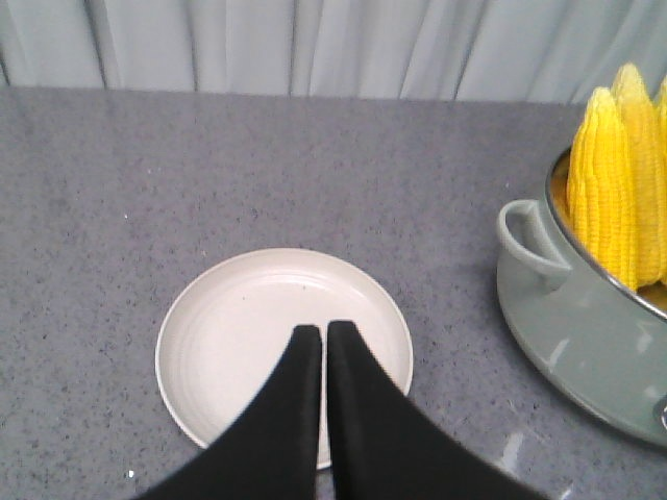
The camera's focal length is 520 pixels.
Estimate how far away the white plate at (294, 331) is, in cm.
40.5
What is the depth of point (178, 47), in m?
0.668
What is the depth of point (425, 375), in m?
0.419
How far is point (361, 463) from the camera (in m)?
0.066
